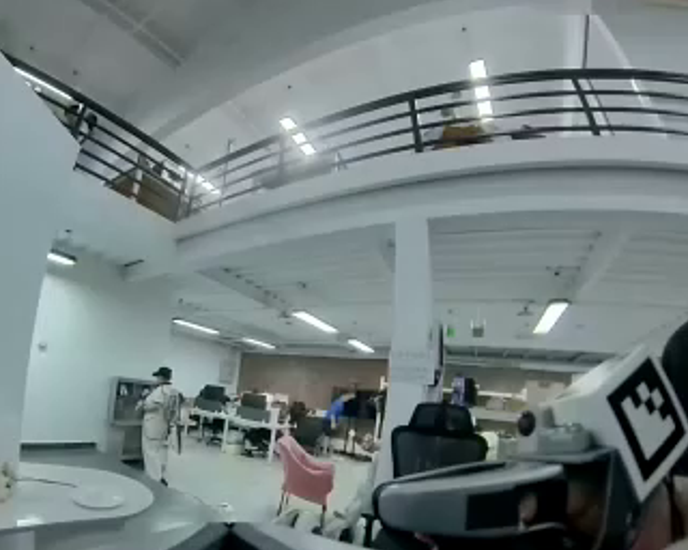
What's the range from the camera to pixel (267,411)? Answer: 4.861 meters
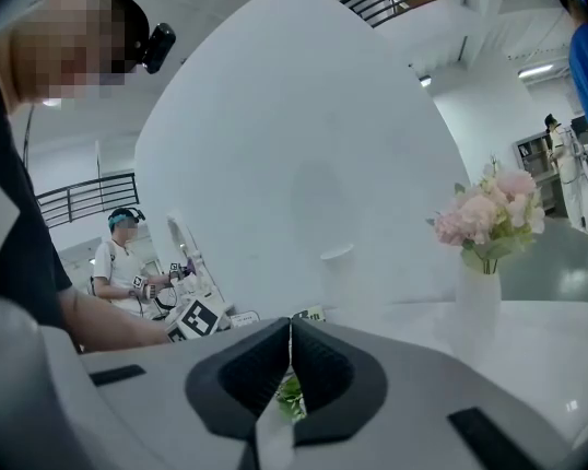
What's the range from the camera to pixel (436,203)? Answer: 0.315 meters
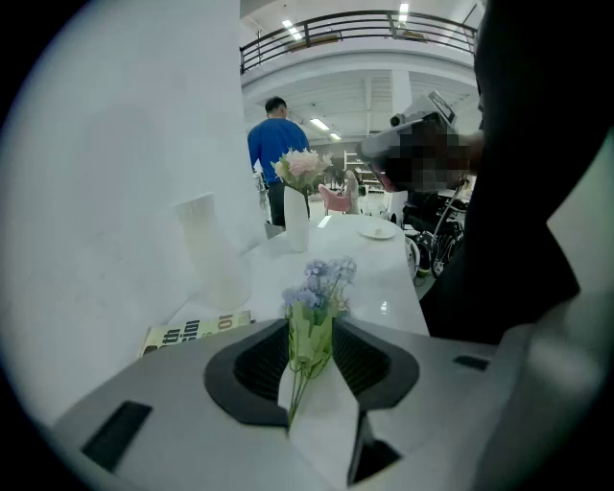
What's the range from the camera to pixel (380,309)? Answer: 0.256 meters
